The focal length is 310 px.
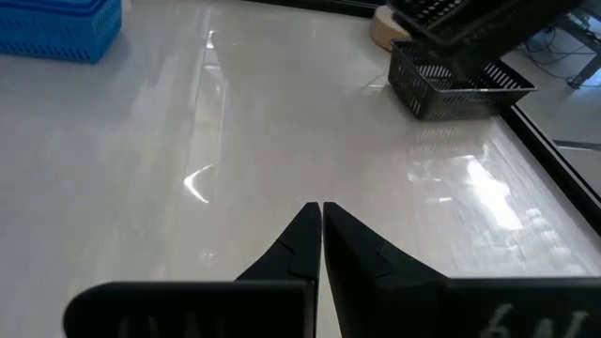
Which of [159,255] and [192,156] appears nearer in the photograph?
[159,255]

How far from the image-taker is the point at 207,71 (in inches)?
14.42

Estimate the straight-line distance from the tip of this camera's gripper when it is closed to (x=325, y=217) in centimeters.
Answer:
1.7

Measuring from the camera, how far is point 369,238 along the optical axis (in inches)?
2.98

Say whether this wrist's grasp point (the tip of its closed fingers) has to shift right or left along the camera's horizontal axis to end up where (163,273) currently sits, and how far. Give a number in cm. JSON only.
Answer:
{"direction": "left", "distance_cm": 10.1}

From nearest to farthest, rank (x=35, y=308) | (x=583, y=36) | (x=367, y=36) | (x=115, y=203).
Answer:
(x=35, y=308)
(x=115, y=203)
(x=367, y=36)
(x=583, y=36)

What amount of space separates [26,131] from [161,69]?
14.7 cm

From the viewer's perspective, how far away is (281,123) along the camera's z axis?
32.4cm

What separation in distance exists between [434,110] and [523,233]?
156 mm

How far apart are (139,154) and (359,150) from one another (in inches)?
8.14

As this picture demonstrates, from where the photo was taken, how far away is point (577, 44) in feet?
9.302

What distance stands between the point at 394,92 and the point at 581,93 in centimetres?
303.4

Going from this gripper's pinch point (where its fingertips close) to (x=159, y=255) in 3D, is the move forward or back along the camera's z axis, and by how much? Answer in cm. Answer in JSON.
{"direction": "forward", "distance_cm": 10.0}

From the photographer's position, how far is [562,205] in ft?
1.015

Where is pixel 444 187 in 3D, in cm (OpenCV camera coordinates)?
(14.2, 1.7, 30.0)

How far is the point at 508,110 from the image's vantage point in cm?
39.5

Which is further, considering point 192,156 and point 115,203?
point 192,156

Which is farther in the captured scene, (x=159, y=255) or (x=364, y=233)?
(x=159, y=255)

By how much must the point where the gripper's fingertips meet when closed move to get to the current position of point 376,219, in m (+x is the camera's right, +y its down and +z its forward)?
(0.054, 0.023, 0.150)

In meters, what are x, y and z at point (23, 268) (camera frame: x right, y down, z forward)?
(-0.173, 0.062, 0.190)

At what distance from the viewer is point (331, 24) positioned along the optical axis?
51.8 cm

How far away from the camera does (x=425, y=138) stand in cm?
34.8

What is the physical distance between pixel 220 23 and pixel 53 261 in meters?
0.382

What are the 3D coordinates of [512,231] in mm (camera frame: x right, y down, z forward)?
(193, 56, 275)

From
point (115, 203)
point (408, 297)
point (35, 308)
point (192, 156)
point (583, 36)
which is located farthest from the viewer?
point (583, 36)

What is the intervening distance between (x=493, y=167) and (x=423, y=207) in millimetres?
119

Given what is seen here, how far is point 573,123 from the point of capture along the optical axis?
2.117 m
